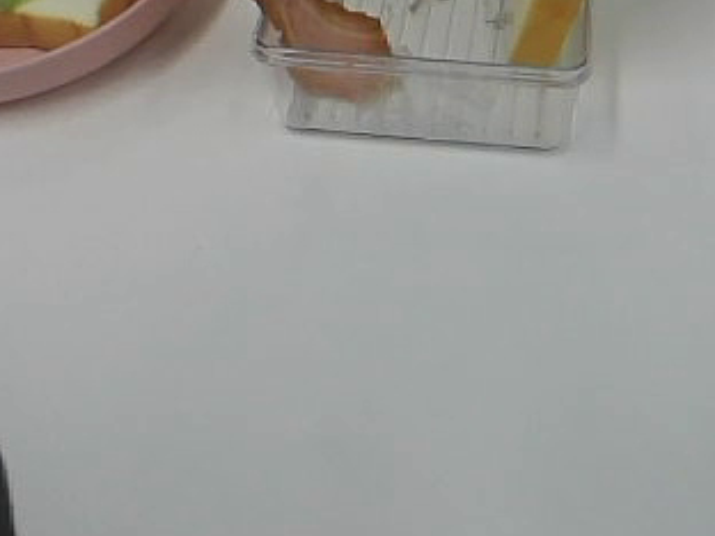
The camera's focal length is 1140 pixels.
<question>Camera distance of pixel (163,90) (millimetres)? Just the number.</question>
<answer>500</answer>
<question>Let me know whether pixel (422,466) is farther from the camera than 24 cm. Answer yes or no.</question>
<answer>Yes.</answer>
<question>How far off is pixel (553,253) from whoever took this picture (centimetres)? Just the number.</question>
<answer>43.5</answer>
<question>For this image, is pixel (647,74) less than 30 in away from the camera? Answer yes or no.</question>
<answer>Yes.</answer>
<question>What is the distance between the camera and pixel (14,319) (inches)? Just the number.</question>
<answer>16.9</answer>
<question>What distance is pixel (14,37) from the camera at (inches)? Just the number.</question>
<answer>19.9</answer>
